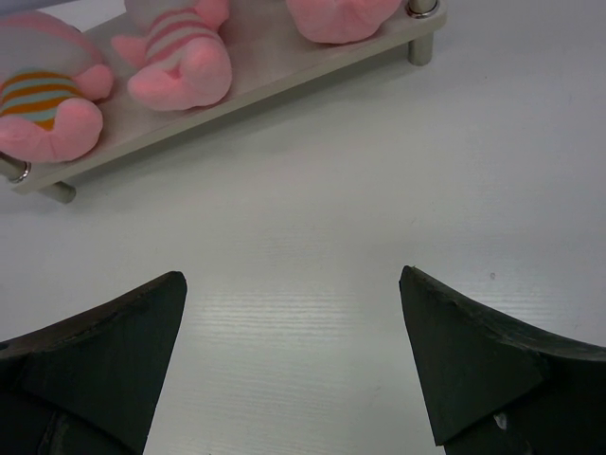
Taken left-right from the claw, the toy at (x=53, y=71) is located 24.5 cm to the left.
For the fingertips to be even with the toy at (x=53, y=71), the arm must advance 28.0 cm.
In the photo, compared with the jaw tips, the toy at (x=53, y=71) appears higher.
